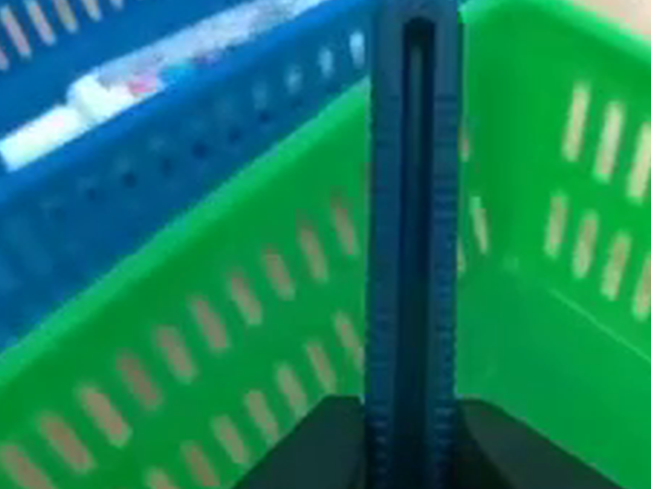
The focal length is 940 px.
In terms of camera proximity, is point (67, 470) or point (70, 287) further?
point (70, 287)

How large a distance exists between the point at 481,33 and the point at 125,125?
6.1 cm

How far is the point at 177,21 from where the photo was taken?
256 millimetres

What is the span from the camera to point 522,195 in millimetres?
174

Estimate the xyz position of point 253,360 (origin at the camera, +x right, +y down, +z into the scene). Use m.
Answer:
(-0.012, 0.019, 0.154)

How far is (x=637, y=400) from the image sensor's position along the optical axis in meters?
0.167

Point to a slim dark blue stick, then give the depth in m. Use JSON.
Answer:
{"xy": [409, 325], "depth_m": 0.101}

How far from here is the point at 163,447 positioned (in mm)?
150

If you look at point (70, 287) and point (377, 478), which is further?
point (70, 287)

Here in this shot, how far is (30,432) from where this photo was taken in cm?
13.1

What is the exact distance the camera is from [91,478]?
5.60 inches

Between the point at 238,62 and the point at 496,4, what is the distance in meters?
0.045

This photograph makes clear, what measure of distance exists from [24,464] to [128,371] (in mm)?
19

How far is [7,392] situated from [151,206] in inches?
2.39

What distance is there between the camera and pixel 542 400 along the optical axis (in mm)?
170

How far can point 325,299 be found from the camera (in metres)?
0.159

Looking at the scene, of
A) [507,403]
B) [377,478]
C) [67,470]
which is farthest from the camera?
[507,403]

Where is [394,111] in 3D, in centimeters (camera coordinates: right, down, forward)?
(0.7, -1.4, 10.1)
